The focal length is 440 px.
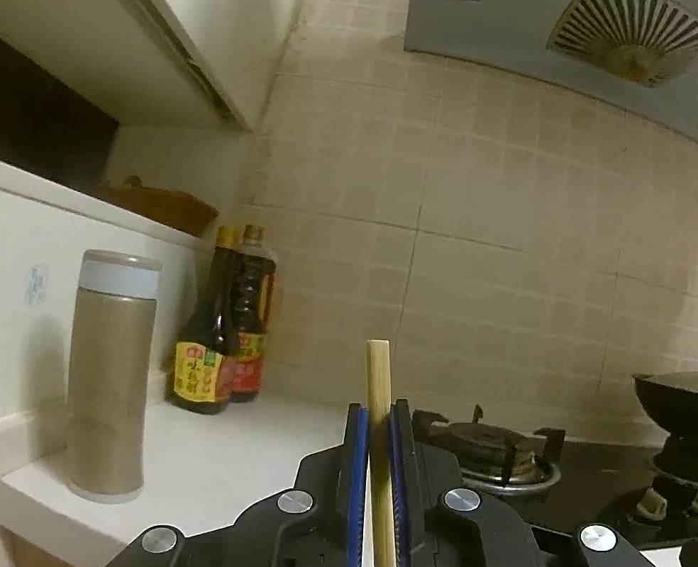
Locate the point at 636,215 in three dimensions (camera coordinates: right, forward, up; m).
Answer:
(0.633, 0.812, 0.163)

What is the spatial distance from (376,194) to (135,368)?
24.54 inches

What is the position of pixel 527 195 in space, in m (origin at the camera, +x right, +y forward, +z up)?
(0.360, 0.828, 0.184)

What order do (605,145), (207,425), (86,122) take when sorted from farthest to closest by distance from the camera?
(605,145) → (86,122) → (207,425)

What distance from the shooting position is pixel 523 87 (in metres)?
0.842

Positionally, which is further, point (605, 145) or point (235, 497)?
point (605, 145)

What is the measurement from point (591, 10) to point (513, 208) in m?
0.438

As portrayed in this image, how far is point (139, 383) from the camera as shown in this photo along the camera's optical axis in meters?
0.319

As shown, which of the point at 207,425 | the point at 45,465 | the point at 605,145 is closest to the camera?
the point at 45,465

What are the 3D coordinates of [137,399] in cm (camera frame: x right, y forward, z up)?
(-17.3, 31.8, -9.1)

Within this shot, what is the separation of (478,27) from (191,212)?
648 mm

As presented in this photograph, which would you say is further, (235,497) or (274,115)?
(274,115)

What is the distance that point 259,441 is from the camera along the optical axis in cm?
52.3

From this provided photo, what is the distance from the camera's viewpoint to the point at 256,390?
71.9 cm

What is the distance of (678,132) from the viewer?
811 millimetres

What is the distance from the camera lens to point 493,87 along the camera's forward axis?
84.5cm

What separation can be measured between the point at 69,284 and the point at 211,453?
24.1cm

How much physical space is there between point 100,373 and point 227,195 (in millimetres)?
597

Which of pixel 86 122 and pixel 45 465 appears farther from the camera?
pixel 86 122

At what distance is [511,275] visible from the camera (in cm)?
82.1

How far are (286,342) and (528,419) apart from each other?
510mm

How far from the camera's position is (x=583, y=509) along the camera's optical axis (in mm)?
402

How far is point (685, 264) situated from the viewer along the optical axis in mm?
798
